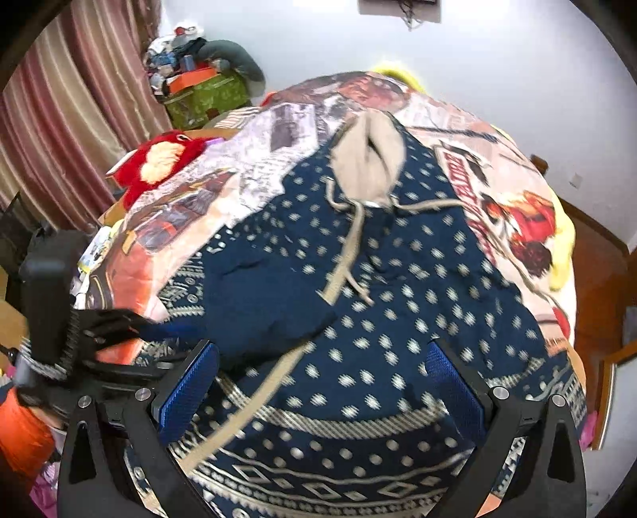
What's the distance to the surface at (193, 269) from the camera position? (in cm) Reply in plain English.
=> It's about 32.0 cm away.
What's the distance to the surface at (150, 117) from the camera position? (in cm) Reply in plain English.
=> It's about 117.1 cm away.
What's the distance to the surface at (512, 374) from the camera position? (in cm) Reply in plain English.
=> It's about 16.3 cm away.
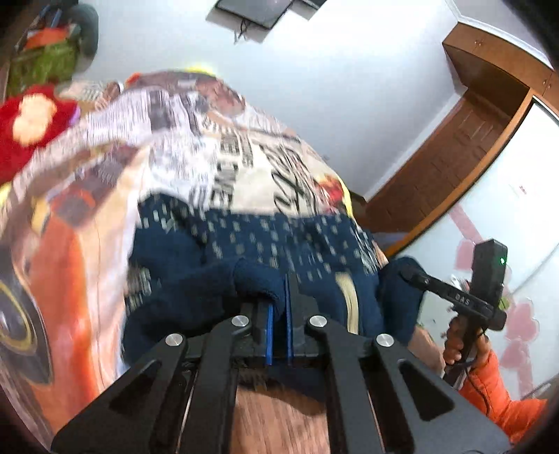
What's the distance to the surface at (137, 153) from the camera position? (in cm) Reply in plain English.
=> It's about 31.4 cm away.
What's the distance to the surface at (260, 57) from the camera position? (in cm) Reply in plain English.
=> It's about 110.7 cm away.
What's the distance to the surface at (250, 356) from the camera position? (in cm) Reply in plain English.
=> It's about 6.4 cm away.
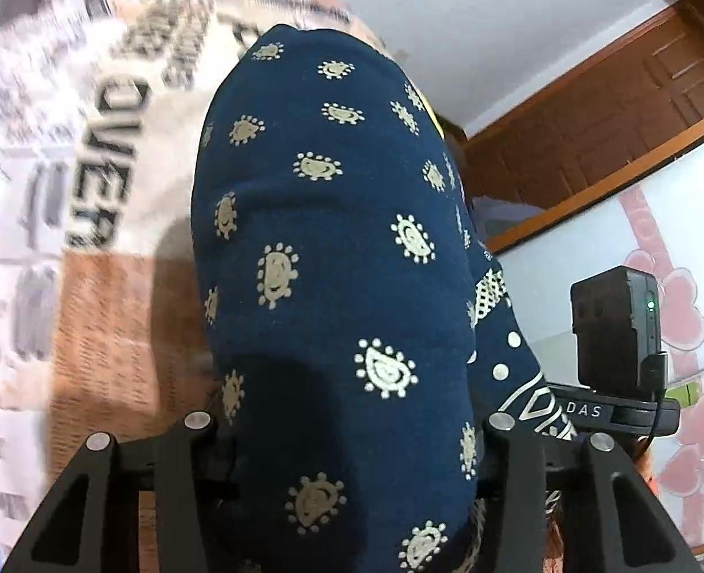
What's the distance to the surface at (505, 227) from the camera position? (in cm) Reply in plain English.
=> It's about 139.0 cm away.
What's the distance to the surface at (356, 404) from the camera position? (in cm) Reply in plain English.
=> It's about 6.5 cm away.
What's the distance to the surface at (481, 157) from the camera position? (in cm) Reply in plain English.
=> It's about 204.8 cm away.
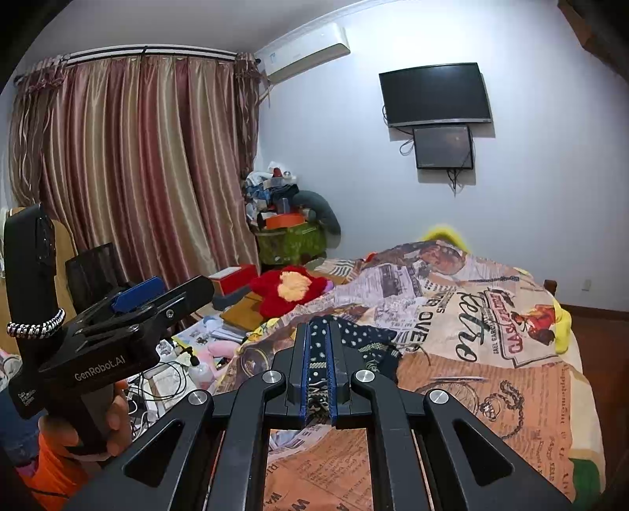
What's the distance to the surface at (345, 465) from the camera position? (in cm) Reply in plain English.
=> It's about 23.5 cm away.
What's the distance to the surface at (192, 220) from the camera position? (in cm) Reply in plain English.
=> It's about 170.8 cm away.
What's the distance to the surface at (300, 80) from the camera position? (in cm) Reply in plain English.
=> It's about 175.1 cm away.
